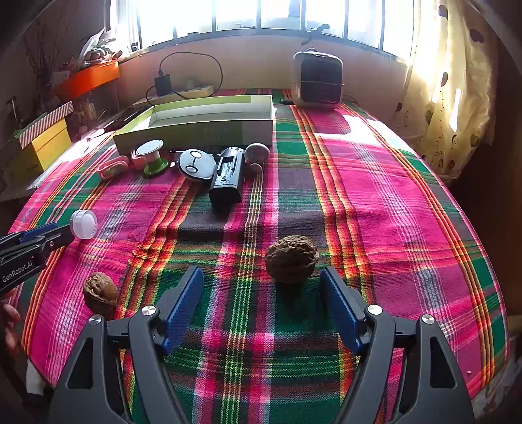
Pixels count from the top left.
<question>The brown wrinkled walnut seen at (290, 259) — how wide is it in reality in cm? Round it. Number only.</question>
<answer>3</answer>
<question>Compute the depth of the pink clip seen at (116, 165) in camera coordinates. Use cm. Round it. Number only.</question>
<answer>20</answer>
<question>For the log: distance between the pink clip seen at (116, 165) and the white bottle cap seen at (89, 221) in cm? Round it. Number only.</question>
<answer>10</answer>
